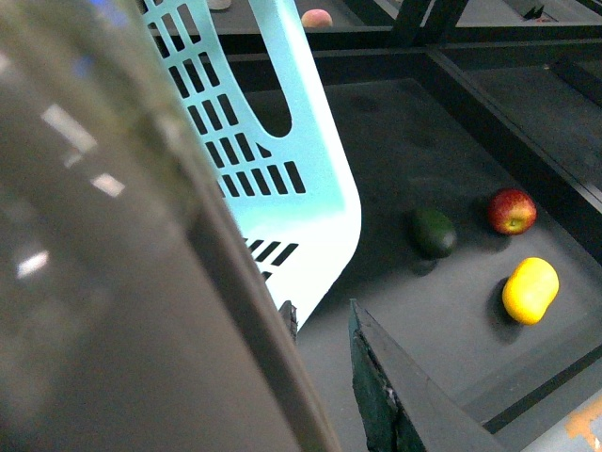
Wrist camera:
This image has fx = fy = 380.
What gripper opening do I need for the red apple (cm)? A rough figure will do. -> 8
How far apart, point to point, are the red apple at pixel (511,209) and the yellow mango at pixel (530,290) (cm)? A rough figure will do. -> 15
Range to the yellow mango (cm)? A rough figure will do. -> 54
